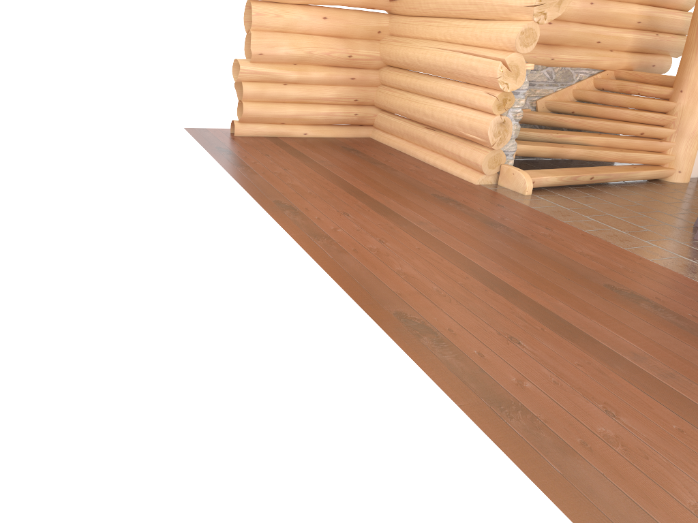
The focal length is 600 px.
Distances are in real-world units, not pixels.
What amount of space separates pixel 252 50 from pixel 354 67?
5.65 ft

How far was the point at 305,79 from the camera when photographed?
942 cm

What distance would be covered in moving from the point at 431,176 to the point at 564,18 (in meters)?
3.25

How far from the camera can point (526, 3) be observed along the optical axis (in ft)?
22.4

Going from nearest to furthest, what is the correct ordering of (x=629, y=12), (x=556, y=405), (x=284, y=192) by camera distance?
(x=556, y=405) < (x=284, y=192) < (x=629, y=12)

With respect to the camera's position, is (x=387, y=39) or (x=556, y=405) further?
(x=387, y=39)

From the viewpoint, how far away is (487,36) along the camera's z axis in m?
7.47

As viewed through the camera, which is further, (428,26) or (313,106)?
(313,106)

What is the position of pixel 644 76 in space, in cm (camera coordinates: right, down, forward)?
(451, -282, 922)

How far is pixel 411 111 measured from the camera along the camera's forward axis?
905 cm

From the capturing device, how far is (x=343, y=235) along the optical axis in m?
5.46

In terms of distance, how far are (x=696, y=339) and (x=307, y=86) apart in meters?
7.03

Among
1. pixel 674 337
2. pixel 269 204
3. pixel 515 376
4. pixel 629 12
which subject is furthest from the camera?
pixel 629 12

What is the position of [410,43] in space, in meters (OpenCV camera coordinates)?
(0.91, -3.22, 8.93)

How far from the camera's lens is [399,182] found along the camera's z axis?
7.48 metres

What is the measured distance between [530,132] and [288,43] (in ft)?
12.5

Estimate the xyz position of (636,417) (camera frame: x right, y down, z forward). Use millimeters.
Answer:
(1518, 821, 3186)

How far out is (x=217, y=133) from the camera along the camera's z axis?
947 cm

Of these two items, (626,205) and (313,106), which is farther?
(313,106)

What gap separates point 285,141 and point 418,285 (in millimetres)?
5394

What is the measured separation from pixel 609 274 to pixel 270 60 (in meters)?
6.10

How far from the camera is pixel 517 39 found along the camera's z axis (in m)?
6.99

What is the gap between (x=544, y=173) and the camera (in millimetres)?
7795
